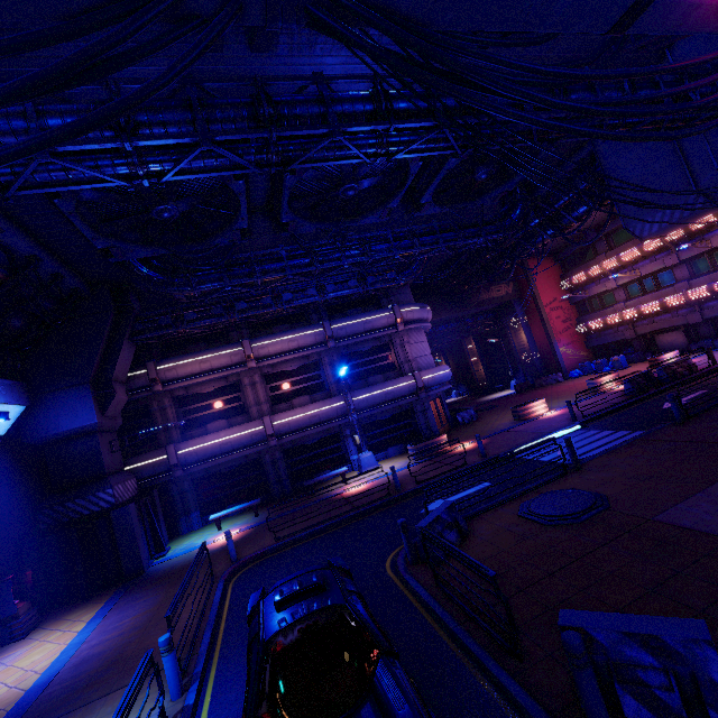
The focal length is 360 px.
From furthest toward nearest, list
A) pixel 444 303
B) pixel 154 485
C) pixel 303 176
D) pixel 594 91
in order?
pixel 444 303 → pixel 154 485 → pixel 303 176 → pixel 594 91

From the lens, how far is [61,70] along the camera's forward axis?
284 centimetres

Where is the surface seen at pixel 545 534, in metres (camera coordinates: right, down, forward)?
(4.35, 4.08, 8.35)

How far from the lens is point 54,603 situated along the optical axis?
13.7 meters

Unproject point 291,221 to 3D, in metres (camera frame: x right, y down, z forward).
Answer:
(-2.62, -5.30, 13.85)

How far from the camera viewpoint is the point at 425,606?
7336 mm

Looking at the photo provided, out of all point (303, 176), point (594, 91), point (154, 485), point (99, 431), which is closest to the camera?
point (594, 91)

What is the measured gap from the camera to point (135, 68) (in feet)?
26.2

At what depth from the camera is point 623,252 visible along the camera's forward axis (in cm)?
3020

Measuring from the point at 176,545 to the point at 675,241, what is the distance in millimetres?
38230

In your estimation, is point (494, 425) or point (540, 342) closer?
point (494, 425)

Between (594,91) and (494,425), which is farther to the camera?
(494,425)

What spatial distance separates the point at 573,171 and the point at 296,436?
21.0m

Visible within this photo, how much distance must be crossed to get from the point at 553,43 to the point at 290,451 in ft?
69.3

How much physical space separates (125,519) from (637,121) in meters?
22.5

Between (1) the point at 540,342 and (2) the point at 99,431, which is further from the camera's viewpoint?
(1) the point at 540,342

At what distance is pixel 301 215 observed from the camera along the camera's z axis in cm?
1434

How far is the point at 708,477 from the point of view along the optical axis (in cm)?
870

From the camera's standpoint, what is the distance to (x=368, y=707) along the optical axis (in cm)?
395

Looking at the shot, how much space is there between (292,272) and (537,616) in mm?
13378

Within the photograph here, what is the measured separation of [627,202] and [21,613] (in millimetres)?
19756

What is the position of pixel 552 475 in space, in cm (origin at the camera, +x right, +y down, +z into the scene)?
(638, 383, 1184)

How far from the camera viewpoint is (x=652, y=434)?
503 inches
